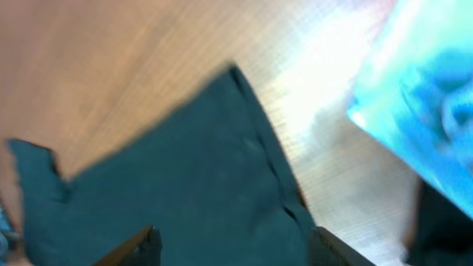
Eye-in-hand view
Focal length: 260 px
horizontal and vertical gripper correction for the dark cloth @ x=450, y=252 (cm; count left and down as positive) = -15.1, +7.2
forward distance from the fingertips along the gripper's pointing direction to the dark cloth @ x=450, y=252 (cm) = 6.1
